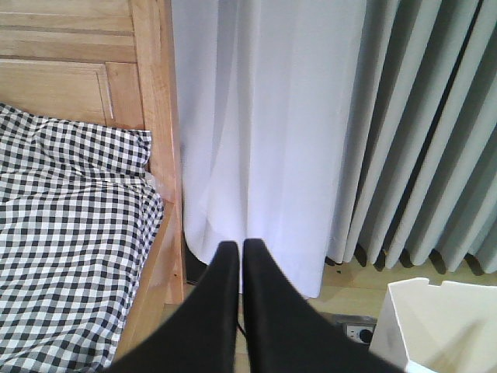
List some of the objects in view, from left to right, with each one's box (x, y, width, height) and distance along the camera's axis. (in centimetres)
1. black white checkered bedding: [0, 104, 163, 268], 68.5 cm
2. wooden bed frame: [0, 0, 184, 357], 77.7 cm
3. white curtain: [172, 0, 325, 297], 92.8 cm
4. white plastic bin: [370, 278, 127, 95], 76.6 cm

